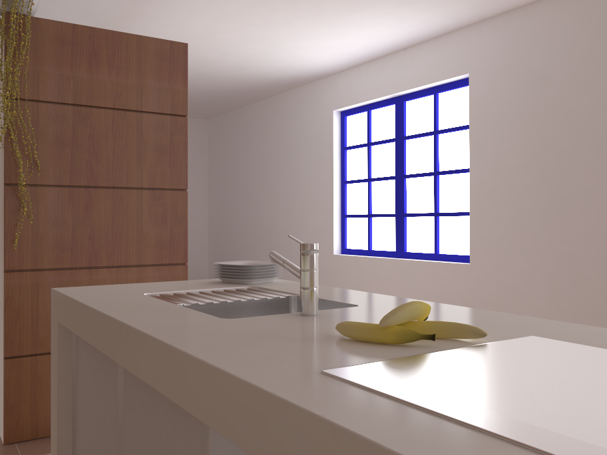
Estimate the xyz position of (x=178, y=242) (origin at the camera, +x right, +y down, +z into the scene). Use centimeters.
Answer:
(-67, 8, 316)

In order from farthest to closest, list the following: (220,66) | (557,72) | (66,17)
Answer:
(220,66) → (66,17) → (557,72)

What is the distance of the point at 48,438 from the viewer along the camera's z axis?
279 cm

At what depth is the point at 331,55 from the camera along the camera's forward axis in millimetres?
5179

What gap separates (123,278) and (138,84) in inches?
39.6

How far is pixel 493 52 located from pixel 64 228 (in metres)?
3.15

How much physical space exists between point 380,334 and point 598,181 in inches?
121

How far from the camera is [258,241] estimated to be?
23.4ft

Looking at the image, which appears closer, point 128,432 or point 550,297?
point 128,432

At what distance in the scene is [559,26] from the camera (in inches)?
150

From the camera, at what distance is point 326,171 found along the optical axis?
5.96 metres

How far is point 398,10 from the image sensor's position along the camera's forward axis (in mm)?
4087

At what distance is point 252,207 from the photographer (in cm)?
727

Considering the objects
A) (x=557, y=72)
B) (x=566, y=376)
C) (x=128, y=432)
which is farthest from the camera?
(x=557, y=72)

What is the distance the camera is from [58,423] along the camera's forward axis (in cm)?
192

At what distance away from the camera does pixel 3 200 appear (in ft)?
8.93

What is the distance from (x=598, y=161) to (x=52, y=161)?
3.10 m

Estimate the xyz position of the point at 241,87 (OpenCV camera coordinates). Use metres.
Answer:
(-0.68, -1.52, 6.38)

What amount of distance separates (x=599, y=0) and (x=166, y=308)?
3.38 m

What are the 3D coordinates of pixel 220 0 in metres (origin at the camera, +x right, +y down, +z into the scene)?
(-0.55, -1.51, 3.89)

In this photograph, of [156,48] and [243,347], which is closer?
[243,347]

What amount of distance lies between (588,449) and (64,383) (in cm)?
175

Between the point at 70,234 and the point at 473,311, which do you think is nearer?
the point at 473,311
